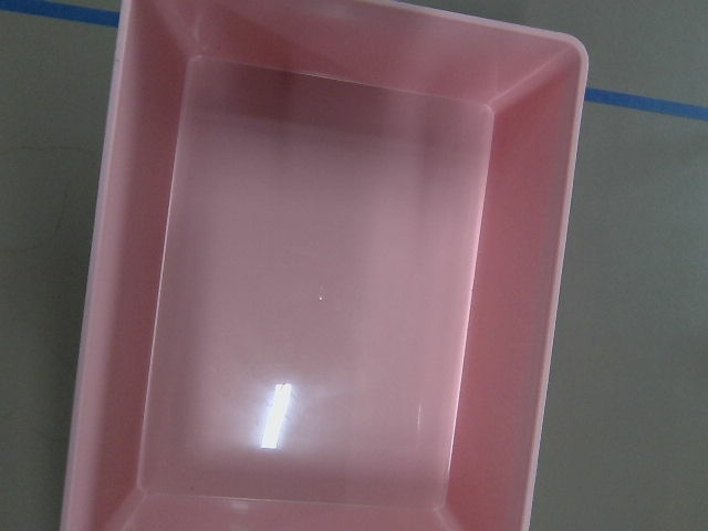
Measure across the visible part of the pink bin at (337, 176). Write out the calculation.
Actual span: about 24.4 cm
Opposite edges: (93, 250), (555, 305)
Span in pixels = sqrt((555 - 93)^2 + (305 - 250)^2) = 465 px
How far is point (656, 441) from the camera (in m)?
0.405
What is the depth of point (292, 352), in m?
0.363
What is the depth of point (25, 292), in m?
0.341
